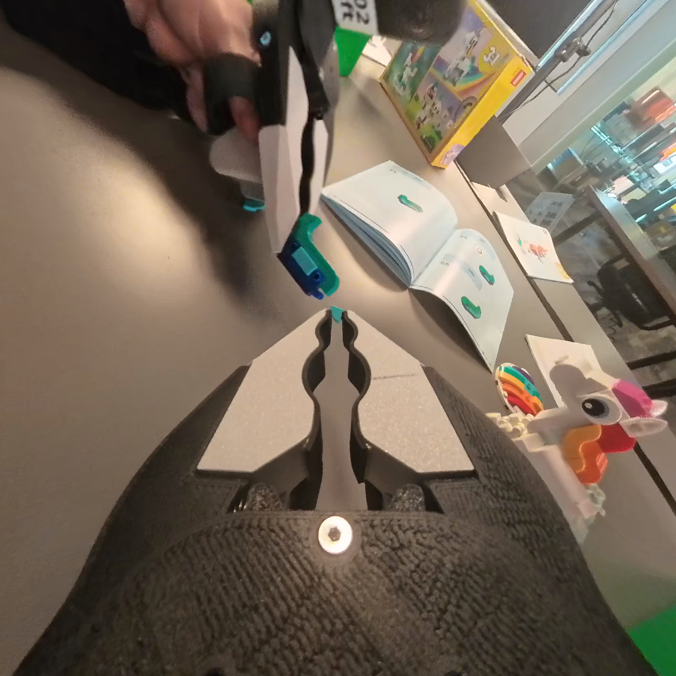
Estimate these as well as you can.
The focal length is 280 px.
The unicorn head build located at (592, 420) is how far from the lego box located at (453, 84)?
Straight-line distance, the lego box located at (453, 84) to the unicorn head build located at (592, 420): 18.0 inches.
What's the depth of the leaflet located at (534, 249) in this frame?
Measured from the camera, the leaflet located at (534, 249) is 19.5 inches away.
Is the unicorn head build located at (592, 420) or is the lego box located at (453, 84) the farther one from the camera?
Depth comparison of the unicorn head build located at (592, 420) and the lego box located at (453, 84): the farther is the lego box.
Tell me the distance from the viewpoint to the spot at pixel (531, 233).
Seen from the camera, the spot at pixel (531, 233) lies at a depth of 20.3 inches.
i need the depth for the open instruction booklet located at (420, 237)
The open instruction booklet located at (420, 237) appears at a camera distance of 11.5 inches.
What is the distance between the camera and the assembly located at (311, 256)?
Along the camera's viewing axis, the assembly located at (311, 256) is 6.8 inches out.
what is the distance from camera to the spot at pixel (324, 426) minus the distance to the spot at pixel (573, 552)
Measured from the camera, the spot at pixel (324, 426) sits behind the spot at pixel (573, 552) by 4.8 inches.
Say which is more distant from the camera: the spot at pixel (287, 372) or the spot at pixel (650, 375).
Seen from the camera, of the spot at pixel (287, 372) and the spot at pixel (650, 375) the further one is the spot at pixel (650, 375).
